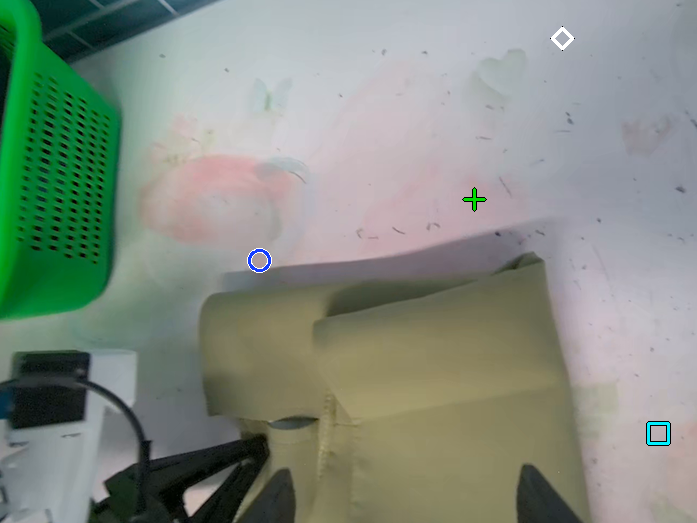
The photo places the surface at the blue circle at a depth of 313 millimeters.
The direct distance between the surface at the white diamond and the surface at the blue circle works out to 274 millimeters.
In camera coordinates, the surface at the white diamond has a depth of 240 millimeters.
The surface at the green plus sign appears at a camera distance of 247 millimeters.
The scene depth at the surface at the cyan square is 181 millimeters.
